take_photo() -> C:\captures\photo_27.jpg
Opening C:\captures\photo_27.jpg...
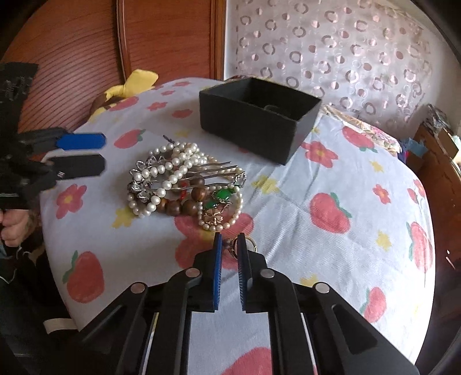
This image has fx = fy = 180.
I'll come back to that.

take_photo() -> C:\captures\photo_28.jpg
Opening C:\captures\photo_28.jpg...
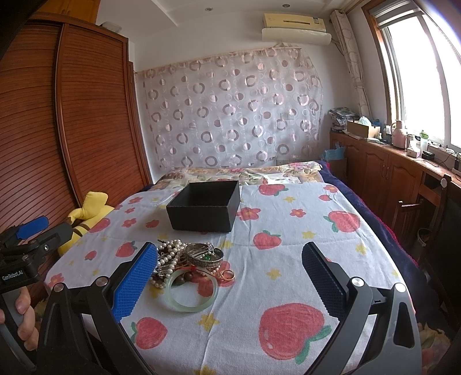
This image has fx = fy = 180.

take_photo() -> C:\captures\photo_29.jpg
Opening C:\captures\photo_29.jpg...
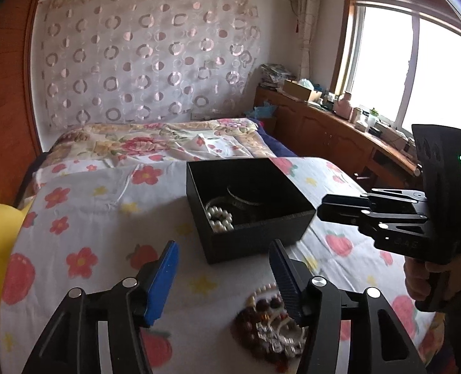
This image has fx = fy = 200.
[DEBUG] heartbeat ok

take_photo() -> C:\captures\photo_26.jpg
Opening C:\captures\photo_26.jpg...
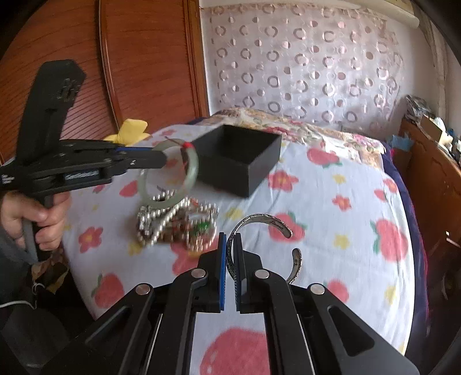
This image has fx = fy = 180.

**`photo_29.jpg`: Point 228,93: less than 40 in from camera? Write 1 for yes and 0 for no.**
0

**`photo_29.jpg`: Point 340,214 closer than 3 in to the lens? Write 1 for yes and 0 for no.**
0

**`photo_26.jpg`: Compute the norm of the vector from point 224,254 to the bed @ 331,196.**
Approximately 9.0 in.

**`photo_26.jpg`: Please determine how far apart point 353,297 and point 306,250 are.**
The distance is about 3.2 in.

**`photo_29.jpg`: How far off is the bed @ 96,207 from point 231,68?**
That's roughly 80.9 in.

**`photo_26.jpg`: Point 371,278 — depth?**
That's 5.6 in.

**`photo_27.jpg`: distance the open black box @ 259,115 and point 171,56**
40.2 in or so.

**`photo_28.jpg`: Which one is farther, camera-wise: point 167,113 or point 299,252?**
Point 167,113 sits farther back.

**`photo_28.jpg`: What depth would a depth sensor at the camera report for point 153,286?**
I'd say 8.8 in.

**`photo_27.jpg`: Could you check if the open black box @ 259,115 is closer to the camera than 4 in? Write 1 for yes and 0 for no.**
0

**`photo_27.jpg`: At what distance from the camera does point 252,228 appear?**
That's 5.7 in.

